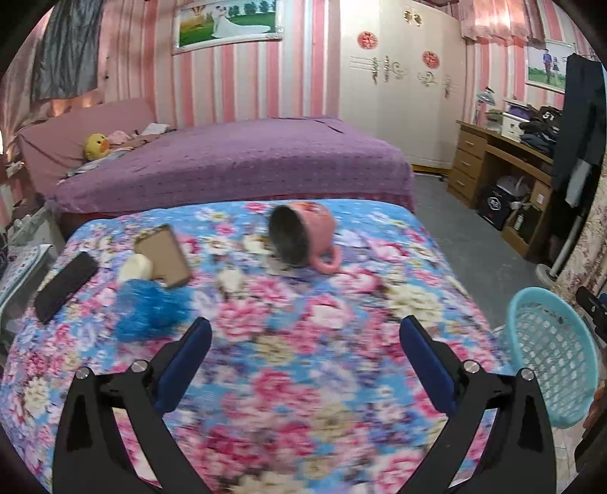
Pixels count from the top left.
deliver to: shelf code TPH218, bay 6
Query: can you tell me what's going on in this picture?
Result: a gripper is held over a table with a bright flowery cloth, with a tipped-over mug and a few small items on it, in a bedroom with striped walls.
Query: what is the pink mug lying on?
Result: the flowery tablecloth
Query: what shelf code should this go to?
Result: TPH218
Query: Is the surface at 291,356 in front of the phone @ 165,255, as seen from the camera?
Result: yes
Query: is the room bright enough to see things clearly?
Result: yes, it's fairly well lit
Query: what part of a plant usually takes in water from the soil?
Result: the roots
